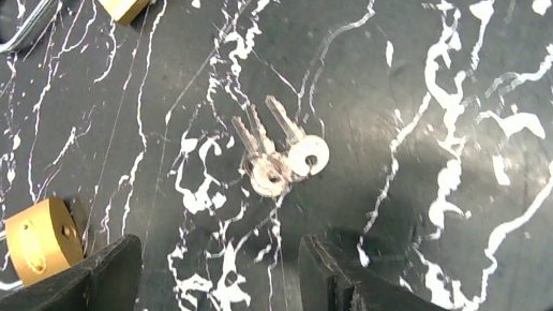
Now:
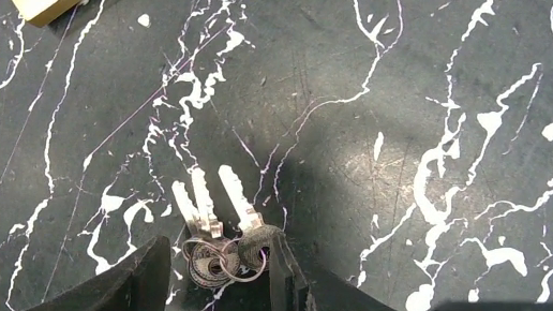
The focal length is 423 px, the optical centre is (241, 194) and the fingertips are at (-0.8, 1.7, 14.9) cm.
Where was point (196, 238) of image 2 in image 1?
[256, 158]
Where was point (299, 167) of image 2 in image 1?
[327, 85]
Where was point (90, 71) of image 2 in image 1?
[163, 50]
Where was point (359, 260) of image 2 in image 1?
[390, 150]
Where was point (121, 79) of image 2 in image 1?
[185, 51]
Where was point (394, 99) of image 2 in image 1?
[396, 13]
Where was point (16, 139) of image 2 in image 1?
[117, 112]
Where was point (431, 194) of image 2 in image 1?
[442, 83]
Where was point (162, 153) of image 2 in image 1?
[221, 99]
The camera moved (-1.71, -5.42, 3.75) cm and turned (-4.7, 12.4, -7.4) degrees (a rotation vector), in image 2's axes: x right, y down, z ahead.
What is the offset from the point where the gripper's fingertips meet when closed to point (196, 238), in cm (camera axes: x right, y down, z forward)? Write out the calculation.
In image 1: (256, 158)
Lens distortion: small
Without the rotation = (256, 158) rotated by (4.7, -12.4, 7.4) degrees = (170, 118)
Shift in y = 118 - 238 = -120 px
Pixels from centre = 118 - 194 = -76 px
Depth = (focal length × move down - pixels from centre × move ahead) / shift = (423 × (-5.42) - (-76) × 3.75) / (-120) = (-2292.66 - (-285)) / (-120) = -2007.66 / (-120) = 16.7 cm
Right of the camera = (x - centre x) × depth / focal length = (196 - 241) × 16.7 / 423 = -1.8 cm
Down from the camera = (y - centre y) × depth / focal length = (238 - 194) × 16.7 / 423 = 1.7 cm
Offset = (right, down, depth) - fingertips = (-1.8, 1.7, 16.7) - (-0.8, 1.7, 14.9) = (-1.0, 0.0, 1.8) cm
Would the fingertips close on that exact spot? maybe
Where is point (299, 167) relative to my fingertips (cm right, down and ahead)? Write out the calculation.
In image 1: (327, 85)
Lens distortion: small
Without the rotation = (327, 85) rotated by (4.7, -12.4, 7.4) degrees = (251, 56)
Shift in y = 56 - 167 = -111 px
Pixels from centre = 56 - 194 = -138 px
Depth = (focal length × move down - pixels from centre × move ahead) / shift = (423 × (-5.42) - (-138) × 3.75) / (-111) = (-2292.66 - (-517.5)) / (-111) = -1775.16 / (-111) = 16.0 cm
Right of the camera = (x - centre x) × depth / focal length = (299 - 241) × 16.0 / 423 = 2.2 cm
Down from the camera = (y - centre y) × depth / focal length = (167 - 194) × 16.0 / 423 = -1.0 cm
Offset = (right, down, depth) - fingertips = (2.2, -1.0, 16.0) - (-0.8, 1.7, 14.9) = (3.0, -2.7, 1.1) cm
Would the fingertips close on that exact spot? no
